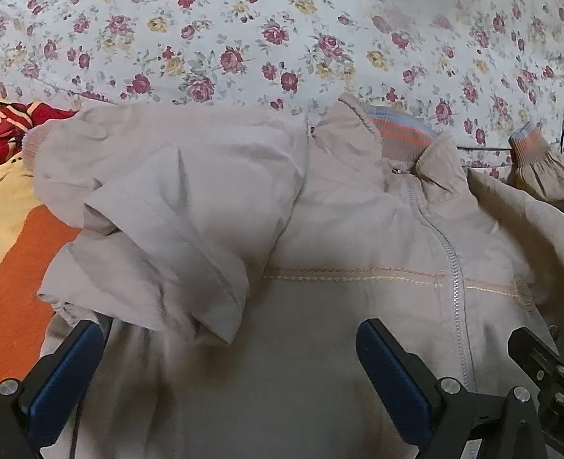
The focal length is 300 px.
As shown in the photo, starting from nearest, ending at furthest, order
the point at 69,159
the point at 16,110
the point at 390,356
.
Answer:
1. the point at 390,356
2. the point at 69,159
3. the point at 16,110

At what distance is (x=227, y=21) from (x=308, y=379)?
34.7 centimetres

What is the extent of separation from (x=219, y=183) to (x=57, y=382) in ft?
0.372

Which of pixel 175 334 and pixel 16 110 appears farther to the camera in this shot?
pixel 16 110

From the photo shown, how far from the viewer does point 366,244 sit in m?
0.194

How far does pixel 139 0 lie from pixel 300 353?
408 millimetres

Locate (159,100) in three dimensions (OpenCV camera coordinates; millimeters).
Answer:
(-137, -152, 308)

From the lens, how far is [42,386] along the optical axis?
0.176ft

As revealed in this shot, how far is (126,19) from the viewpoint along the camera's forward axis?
0.268 m

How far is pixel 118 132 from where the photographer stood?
0.665 feet

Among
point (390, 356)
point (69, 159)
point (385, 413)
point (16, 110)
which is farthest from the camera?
point (16, 110)

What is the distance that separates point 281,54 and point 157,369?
31.4cm

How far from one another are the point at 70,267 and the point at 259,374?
0.102 meters

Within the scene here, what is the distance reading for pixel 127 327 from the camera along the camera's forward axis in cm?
11.8

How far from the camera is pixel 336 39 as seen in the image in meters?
0.289

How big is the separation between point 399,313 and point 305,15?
31.8cm

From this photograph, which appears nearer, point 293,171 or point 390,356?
point 390,356

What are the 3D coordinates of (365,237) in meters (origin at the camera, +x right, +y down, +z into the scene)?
(0.057, 0.005, 0.199)

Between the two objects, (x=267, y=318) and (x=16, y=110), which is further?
(x=16, y=110)

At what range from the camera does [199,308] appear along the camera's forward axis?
0.113 m

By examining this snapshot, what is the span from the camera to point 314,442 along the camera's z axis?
0.103 meters

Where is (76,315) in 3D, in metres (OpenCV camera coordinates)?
(-0.094, 0.041, 0.112)

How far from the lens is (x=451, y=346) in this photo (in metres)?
0.145
